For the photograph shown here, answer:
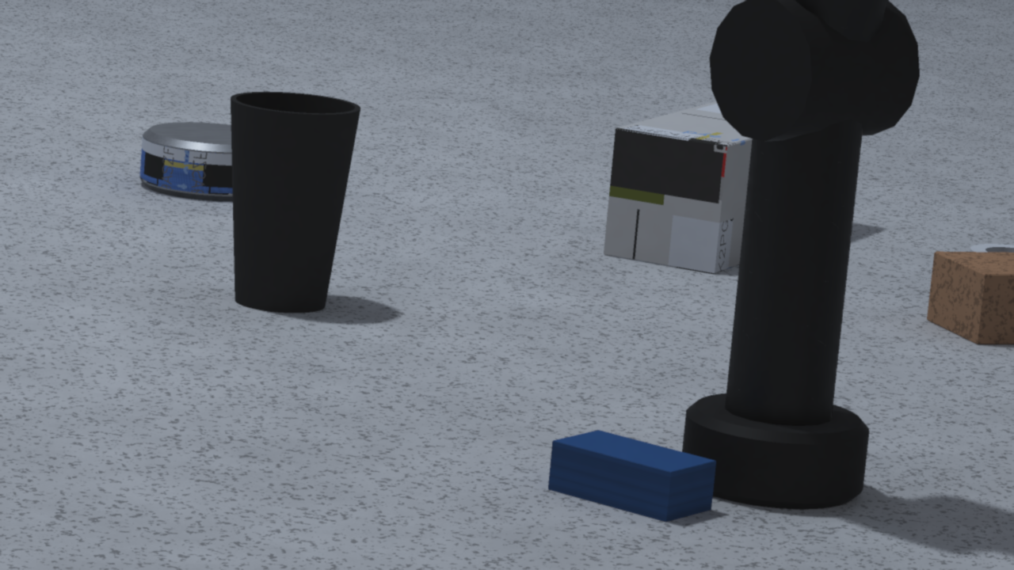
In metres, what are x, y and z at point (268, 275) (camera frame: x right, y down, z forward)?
(-0.126, -0.005, 2.013)

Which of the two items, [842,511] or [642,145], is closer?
[842,511]

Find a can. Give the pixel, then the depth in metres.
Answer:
[188,160], 2.307 metres

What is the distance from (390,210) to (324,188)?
333 millimetres

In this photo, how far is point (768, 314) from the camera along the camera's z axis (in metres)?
1.704

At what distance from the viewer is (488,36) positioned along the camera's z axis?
314.4 centimetres

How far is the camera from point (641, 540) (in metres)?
1.631

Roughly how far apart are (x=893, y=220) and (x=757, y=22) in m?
0.793

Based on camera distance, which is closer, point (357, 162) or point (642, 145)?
point (642, 145)

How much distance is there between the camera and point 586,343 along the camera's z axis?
79.17 inches

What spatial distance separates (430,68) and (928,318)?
866mm

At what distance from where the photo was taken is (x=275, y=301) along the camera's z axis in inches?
79.39

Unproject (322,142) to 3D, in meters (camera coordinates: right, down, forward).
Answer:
(-0.096, -0.075, 1.996)

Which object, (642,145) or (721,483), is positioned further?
(642,145)

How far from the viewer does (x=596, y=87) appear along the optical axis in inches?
114.86

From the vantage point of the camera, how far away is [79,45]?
9.499 ft

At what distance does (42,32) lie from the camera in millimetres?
2947

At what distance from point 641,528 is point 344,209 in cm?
71.1
